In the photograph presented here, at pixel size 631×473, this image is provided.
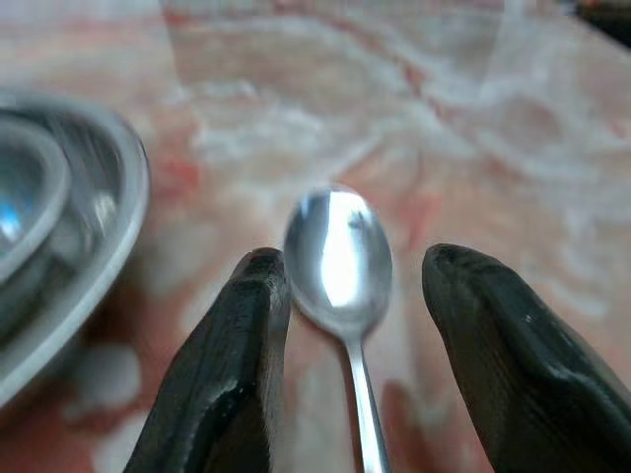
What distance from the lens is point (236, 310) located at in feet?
0.222

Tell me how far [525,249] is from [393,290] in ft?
0.202

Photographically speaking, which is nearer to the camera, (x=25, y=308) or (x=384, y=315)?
(x=25, y=308)

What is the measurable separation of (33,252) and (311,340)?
0.264 ft

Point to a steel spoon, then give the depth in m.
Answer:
(339, 252), 0.143 m

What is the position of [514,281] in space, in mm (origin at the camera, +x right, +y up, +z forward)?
(36, -9, 72)

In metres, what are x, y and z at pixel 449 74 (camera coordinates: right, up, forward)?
(0.096, 0.114, 0.284)

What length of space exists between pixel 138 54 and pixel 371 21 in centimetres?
21.2

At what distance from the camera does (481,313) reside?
0.229 ft

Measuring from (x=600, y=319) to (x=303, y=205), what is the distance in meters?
0.113

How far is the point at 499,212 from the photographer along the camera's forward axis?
0.574ft

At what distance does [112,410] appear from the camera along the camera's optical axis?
113mm

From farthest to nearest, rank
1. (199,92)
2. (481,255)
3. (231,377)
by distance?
(199,92)
(481,255)
(231,377)

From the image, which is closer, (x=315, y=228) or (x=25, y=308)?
(x=25, y=308)

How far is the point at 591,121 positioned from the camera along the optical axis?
235 mm

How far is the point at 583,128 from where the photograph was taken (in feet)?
0.752

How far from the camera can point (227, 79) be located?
27.4 centimetres

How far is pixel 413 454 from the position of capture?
0.337 feet
